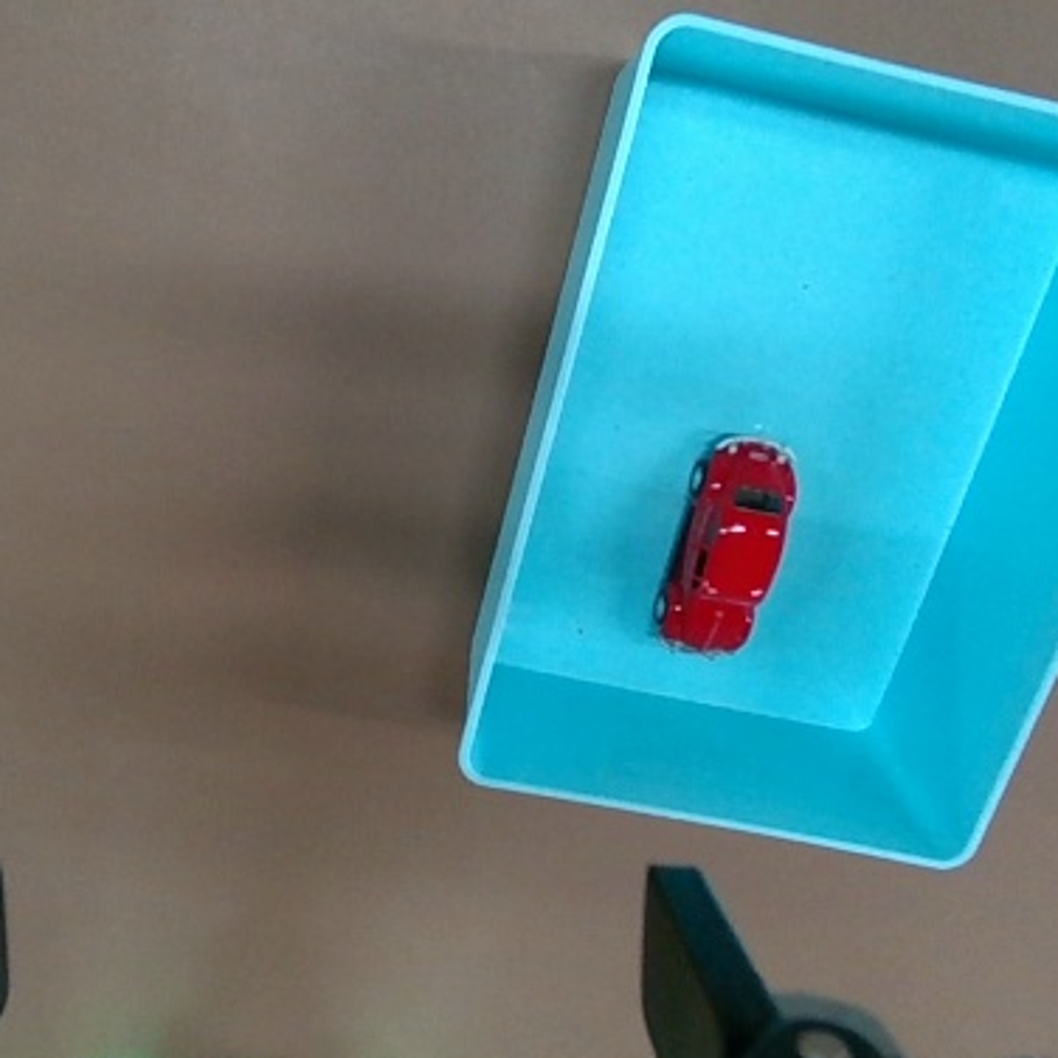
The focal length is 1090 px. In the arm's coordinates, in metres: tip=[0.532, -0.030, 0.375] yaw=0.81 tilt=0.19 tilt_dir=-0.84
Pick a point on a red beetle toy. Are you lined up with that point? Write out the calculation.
Red beetle toy: at (730, 541)
Spot straight below the gripper: (387, 386)
Gap right in the image ≈ 0.160 m
Gap up in the image ≈ -0.068 m
Image right, in the arm's axes = (cos(yaw), sin(yaw)) = (cos(0.81), sin(0.81)) = (0.689, 0.724)
Image up, in the arm's axes = (-sin(yaw), cos(yaw)) = (-0.724, 0.689)
Move = gap right × image right + gap up × image up = 0.160 × (0.689, 0.724) + (-0.068) × (-0.724, 0.689) = (0.159, 0.069) m
Target = tip + move = (0.532, -0.030) + (0.159, 0.069) = (0.691, 0.039) m
Length of the move = √(0.159² + 0.069²) = 0.173 m
Lined up (within 0.02 m)? 0.173 ≥ 0.02, so no
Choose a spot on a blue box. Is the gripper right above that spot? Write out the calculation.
Blue box: at (825, 209)
Spot straight below the gripper: (387, 386)
Gap right in the image ≈ 0.202 m
Gap up in the image ≈ 0.081 m
Image right, in the arm's axes = (cos(yaw), sin(yaw)) = (cos(0.81), sin(0.81)) = (0.689, 0.724)
Image up, in the arm's axes = (-sin(yaw), cos(yaw)) = (-0.724, 0.689)
Move = gap right × image right + gap up × image up = 0.202 × (0.689, 0.724) + 0.081 × (-0.724, 0.689) = (0.081, 0.202) m
Target = tip + move = (0.532, -0.030) + (0.081, 0.202) = (0.613, 0.172) m
Length of the move = √(0.081² + 0.202²) = 0.218 m
Lined up (within 0.02 m)? 0.218 ≥ 0.02, so no
